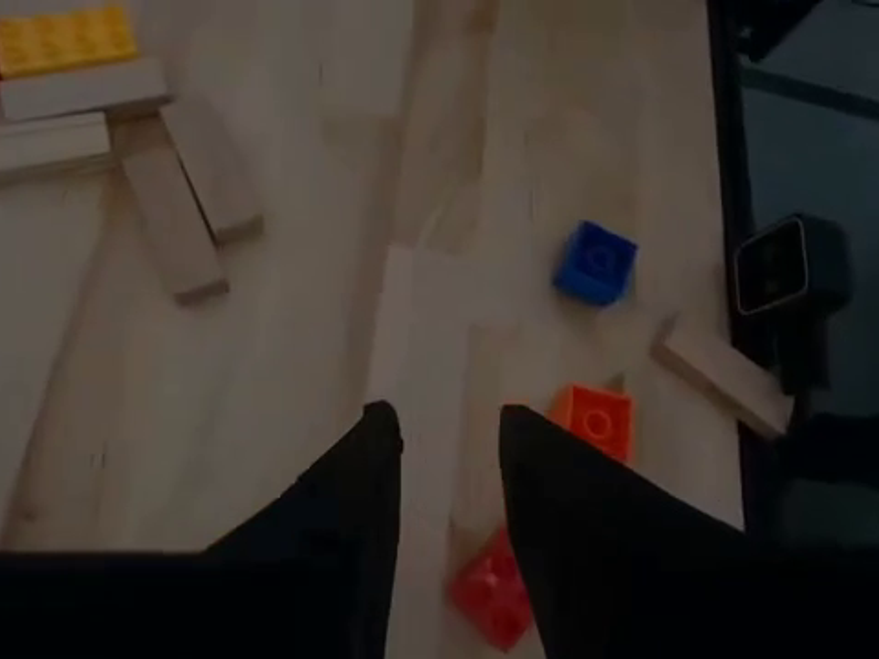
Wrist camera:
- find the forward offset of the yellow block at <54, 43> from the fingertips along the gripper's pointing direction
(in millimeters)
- 224 millimeters
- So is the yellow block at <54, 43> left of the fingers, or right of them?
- Left
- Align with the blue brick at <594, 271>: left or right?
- Right
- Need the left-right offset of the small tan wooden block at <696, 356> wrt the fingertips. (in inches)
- Right by 5.5 inches
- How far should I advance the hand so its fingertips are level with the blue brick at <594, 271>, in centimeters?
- 19.5 centimeters
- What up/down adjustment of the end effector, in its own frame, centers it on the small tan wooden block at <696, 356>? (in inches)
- Down by 2.3 inches
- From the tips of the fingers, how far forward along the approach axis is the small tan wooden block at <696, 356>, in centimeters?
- 18.5 centimeters
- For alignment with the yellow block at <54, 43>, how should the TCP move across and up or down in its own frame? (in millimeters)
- Left by 182 millimeters / up by 92 millimeters
